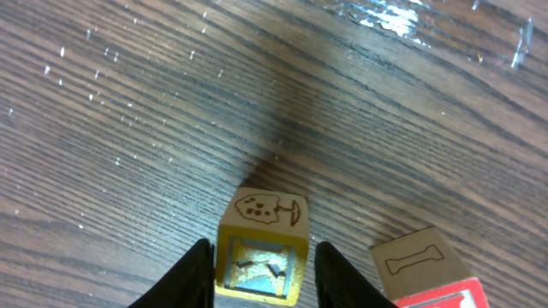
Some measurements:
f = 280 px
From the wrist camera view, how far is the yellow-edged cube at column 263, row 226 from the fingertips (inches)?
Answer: 0.5 inches.
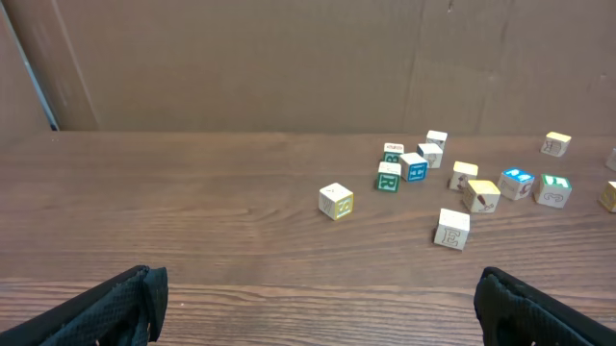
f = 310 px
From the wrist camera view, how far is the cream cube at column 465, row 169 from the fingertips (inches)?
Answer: 15.9 inches.
